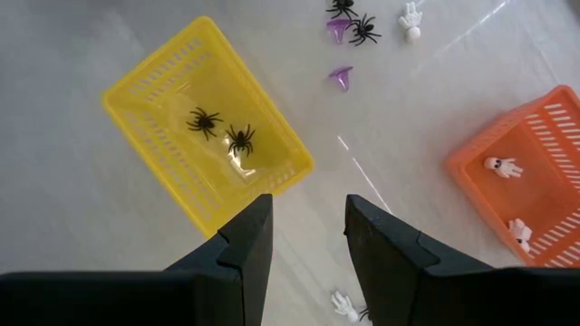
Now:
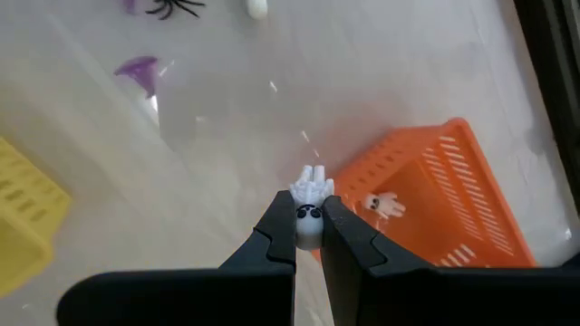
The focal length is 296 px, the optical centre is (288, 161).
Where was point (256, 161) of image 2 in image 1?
[408, 132]
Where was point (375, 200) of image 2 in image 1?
[498, 161]
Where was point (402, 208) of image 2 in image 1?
[520, 170]
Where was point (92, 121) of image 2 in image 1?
[312, 105]
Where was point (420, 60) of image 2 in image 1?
[521, 61]
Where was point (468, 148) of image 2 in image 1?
[574, 109]
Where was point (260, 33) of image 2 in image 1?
[412, 50]
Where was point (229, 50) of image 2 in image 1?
[393, 61]
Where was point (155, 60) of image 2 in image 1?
[351, 68]
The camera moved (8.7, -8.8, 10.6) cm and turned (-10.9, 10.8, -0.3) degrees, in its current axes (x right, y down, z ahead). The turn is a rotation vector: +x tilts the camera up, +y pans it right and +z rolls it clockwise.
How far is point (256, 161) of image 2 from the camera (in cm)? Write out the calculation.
Same point in image 1: (408, 132)
Lens distortion: small
With the camera's turn undone = (408, 132) rotated by (10.9, -10.8, 0.3) degrees = (350, 77)
Shift in x = 350 - 256 = 94 px
Pixels from centre = 350 - 288 = 62 px
Depth = (focal length · move right - pixels from centre · move ahead) / shift = (296 · 8.7 - 62 · 10.6) / 94 = (2575.2 - 657.2) / 94 = 1918 / 94 = 20.4 cm
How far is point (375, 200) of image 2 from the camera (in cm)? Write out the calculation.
Same point in image 1: (498, 161)
Lens distortion: small
With the camera's turn undone = (498, 161) rotated by (10.9, -10.8, 0.3) degrees = (426, 108)
Shift in y = 108 - 200 = -92 px
Pixels from centre = 108 - 161 = -53 px
Depth = (focal length · move down - pixels from centre · move ahead) / shift = (296 · (-8.8) - (-53) · 10.6) / (-92) = (-2604.8 - (-561.8)) / (-92) = -2043 / (-92) = 22.2 cm
